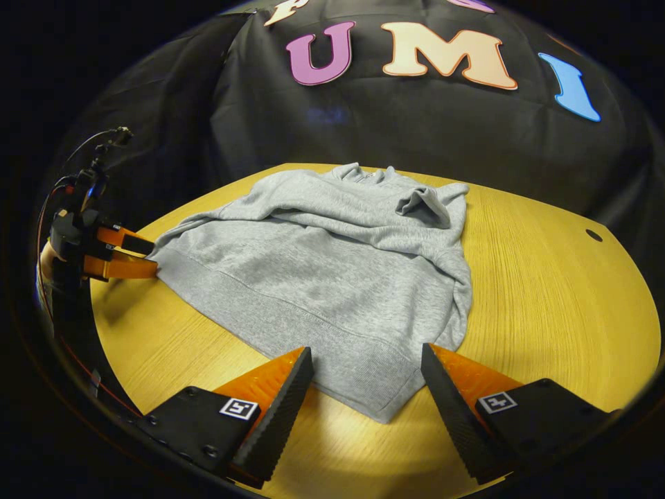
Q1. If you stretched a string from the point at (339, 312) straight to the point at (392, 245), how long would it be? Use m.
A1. Just about 0.111 m.

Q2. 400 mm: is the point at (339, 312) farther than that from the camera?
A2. no

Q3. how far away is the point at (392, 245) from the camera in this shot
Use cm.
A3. Around 24.3 cm.

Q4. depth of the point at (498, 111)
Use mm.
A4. Its depth is about 333 mm.

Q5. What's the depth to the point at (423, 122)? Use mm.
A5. The camera is 478 mm from the point at (423, 122).

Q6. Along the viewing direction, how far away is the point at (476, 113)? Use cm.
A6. It's about 37.4 cm away.

